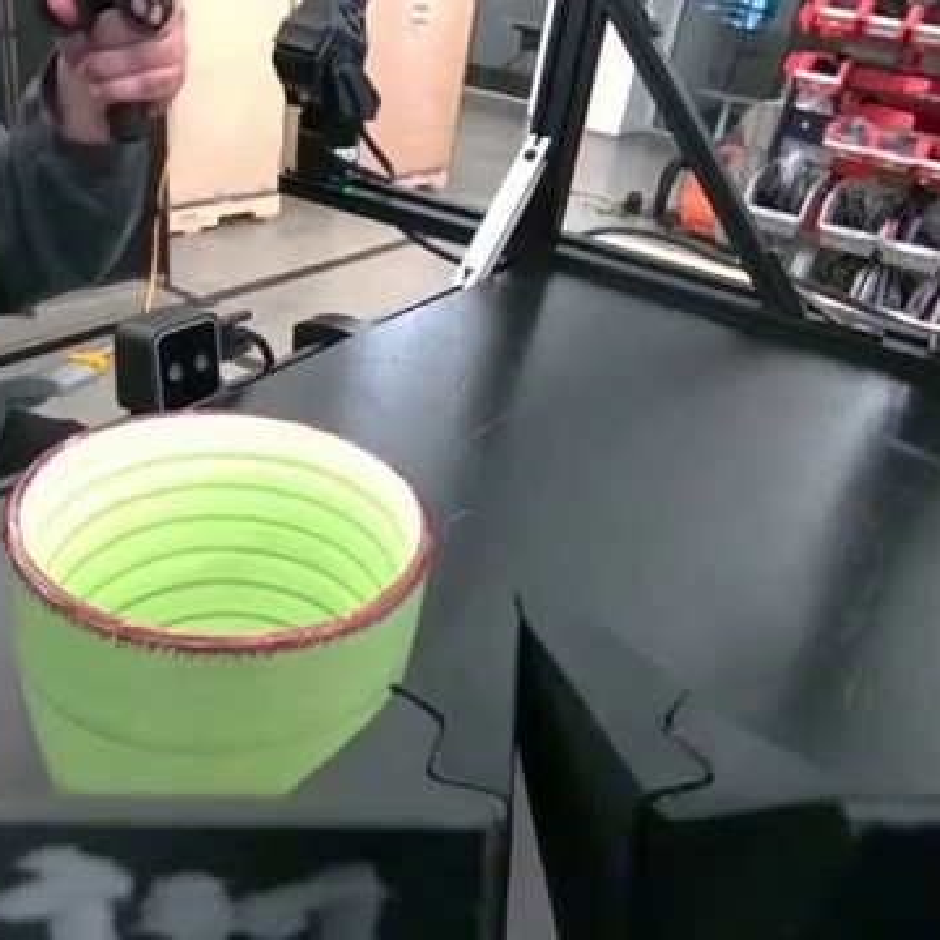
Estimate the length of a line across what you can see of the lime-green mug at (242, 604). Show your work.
True size ≈ 7.6 cm
Opposite edges: (16, 604), (421, 604)
Size in the image = 421 − 16 = 405 px
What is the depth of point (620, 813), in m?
0.06
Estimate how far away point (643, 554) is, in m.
0.38
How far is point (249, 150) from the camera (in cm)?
329.7
